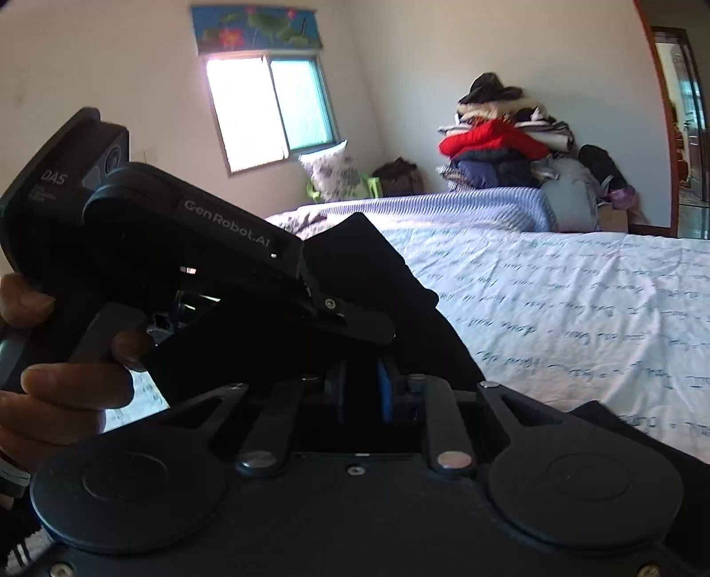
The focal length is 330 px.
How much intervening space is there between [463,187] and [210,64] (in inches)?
87.08

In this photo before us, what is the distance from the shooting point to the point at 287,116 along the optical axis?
258.0 centimetres

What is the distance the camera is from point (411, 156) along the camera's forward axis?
115.72 inches

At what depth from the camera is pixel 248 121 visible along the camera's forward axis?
7.744 feet

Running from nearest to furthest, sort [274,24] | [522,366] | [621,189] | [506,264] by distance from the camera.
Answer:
[522,366] → [506,264] → [621,189] → [274,24]

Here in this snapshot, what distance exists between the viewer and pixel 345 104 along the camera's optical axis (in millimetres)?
2851

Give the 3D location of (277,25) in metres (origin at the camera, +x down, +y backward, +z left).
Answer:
(-2.427, -2.274, 0.732)

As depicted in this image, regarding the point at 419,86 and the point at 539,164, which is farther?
the point at 419,86

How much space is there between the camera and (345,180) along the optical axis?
96.88 inches

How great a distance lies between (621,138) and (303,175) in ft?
8.333

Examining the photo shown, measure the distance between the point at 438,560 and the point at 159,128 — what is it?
264.7 cm

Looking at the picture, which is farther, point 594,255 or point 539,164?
point 539,164

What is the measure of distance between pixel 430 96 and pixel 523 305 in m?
2.775

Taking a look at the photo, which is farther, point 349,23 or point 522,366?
point 349,23

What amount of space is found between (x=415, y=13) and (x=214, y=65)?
72.56 inches

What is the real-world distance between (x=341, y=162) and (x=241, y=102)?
99.4cm

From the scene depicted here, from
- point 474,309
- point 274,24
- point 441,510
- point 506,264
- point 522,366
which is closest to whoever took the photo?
point 441,510

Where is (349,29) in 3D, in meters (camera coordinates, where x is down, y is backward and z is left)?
(-2.775, -2.733, 0.085)

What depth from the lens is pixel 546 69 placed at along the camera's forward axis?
1.762 metres

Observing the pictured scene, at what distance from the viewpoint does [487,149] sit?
1.739 m

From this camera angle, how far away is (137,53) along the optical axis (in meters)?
1.606

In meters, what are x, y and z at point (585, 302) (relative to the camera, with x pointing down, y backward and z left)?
(0.015, -0.384, -0.316)

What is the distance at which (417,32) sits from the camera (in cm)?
232.1
